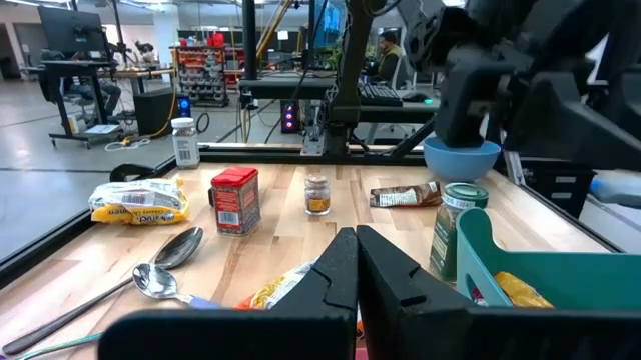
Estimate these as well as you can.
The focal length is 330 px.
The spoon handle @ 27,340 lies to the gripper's left.
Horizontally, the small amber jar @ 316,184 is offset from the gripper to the left.
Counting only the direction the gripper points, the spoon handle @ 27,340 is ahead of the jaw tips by twelve centimetres.
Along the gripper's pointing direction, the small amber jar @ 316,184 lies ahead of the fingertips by thirty-eight centimetres.
